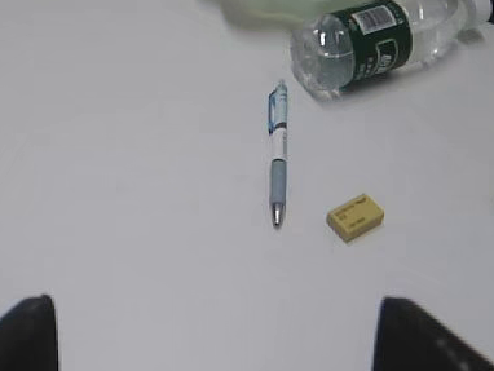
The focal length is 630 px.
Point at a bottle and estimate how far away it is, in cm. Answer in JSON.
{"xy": [358, 43], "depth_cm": 48.6}
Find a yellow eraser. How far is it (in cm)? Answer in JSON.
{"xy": [358, 215], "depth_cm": 42.0}
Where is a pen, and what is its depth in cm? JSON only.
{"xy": [278, 101], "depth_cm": 50.2}
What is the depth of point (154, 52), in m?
0.559
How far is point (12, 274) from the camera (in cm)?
40.4
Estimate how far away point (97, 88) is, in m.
0.526
